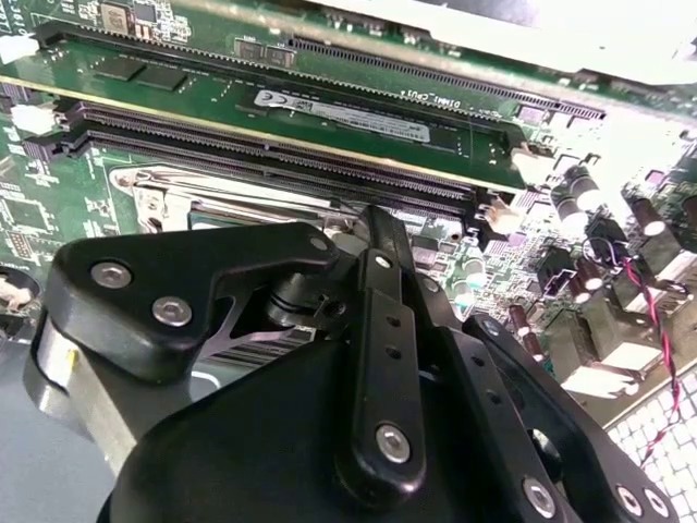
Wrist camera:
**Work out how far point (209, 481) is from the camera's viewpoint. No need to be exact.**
0.05 m.

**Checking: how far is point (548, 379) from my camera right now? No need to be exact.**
0.11 m.

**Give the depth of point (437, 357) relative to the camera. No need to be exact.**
0.10 m.

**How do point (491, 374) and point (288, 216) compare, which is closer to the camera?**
Point (491, 374).

